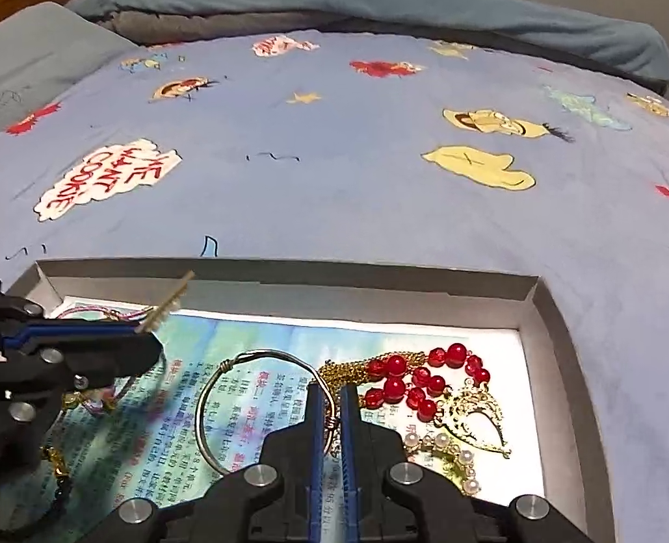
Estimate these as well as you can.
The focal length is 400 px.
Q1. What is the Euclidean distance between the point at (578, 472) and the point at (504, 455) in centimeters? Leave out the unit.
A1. 3

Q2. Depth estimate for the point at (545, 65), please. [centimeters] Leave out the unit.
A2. 72

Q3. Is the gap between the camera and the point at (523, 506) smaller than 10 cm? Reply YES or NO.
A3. YES

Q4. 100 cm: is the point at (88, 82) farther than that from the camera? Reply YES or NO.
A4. NO

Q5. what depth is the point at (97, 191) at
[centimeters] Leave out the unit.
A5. 33

